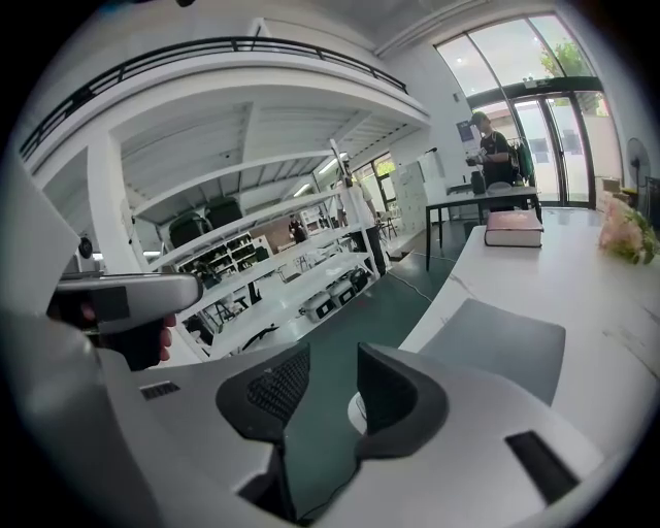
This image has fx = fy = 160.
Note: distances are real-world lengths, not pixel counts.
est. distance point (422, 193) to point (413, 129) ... 1.68 m
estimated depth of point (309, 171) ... 1.89 m
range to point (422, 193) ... 3.41 m
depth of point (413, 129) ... 2.90 m
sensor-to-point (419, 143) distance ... 3.04 m
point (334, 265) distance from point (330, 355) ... 1.06 m
